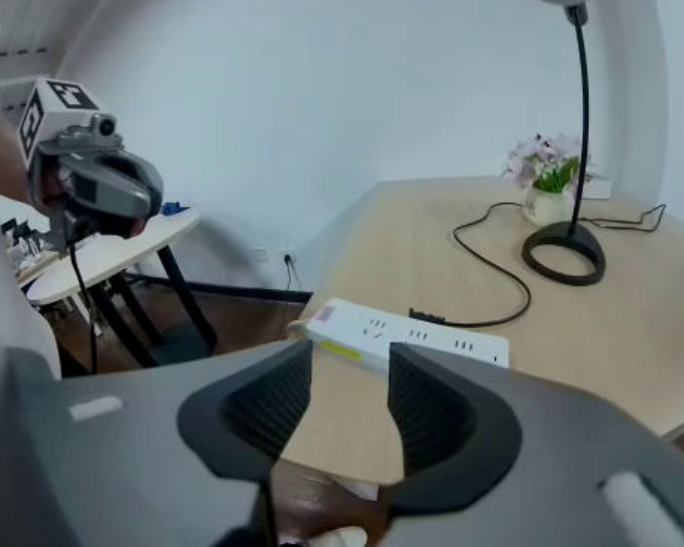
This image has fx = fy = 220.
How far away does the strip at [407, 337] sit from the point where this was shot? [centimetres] 20.5
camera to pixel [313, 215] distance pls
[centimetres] 111.7
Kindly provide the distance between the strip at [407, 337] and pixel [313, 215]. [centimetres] 100.1
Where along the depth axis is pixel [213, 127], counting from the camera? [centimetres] 93.6
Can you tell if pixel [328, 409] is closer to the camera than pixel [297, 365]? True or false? False
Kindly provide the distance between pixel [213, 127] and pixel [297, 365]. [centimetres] 132.3
